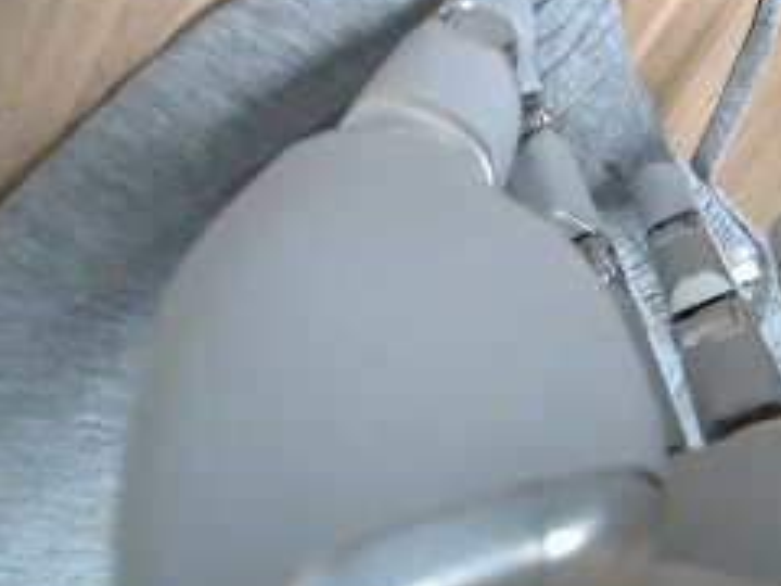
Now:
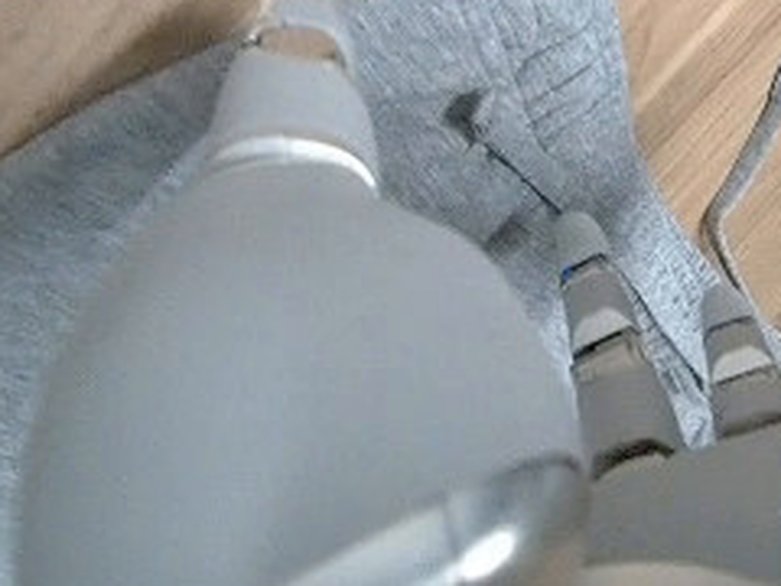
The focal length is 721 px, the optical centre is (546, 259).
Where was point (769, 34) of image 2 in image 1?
out of view
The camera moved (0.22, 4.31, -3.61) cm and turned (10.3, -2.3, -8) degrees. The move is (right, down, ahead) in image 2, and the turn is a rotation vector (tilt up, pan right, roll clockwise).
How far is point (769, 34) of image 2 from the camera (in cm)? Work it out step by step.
Same point in image 1: out of view, so can't triangulate
Depth by eye ≈ 27.2 cm
